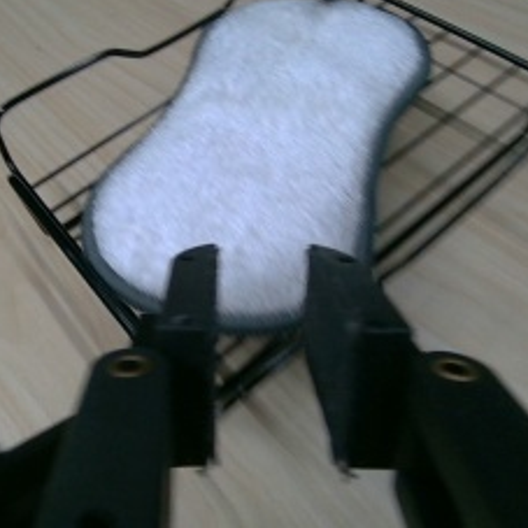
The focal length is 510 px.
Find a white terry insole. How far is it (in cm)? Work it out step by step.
Location: (243, 177)
Edge pixels: (155, 125), (373, 194)
Apparent size = sqrt((373 - 155)**2 + (194 - 125)**2) = 229 px
Physical size ~ 8.0 cm
Depth = focal length * physical size / apparent size = 510 * 8.0 / 229 = 17.8 cm
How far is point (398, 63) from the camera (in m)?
0.188
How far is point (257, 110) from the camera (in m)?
0.180
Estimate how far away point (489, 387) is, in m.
0.065
